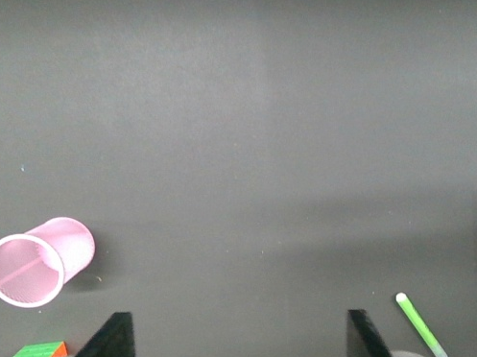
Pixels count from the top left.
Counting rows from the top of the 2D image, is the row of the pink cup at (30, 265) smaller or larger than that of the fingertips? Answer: smaller
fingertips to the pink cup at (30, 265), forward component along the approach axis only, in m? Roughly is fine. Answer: 0.32 m
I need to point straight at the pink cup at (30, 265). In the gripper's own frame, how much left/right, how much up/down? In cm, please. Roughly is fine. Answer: 30 cm to the left; 6 cm down
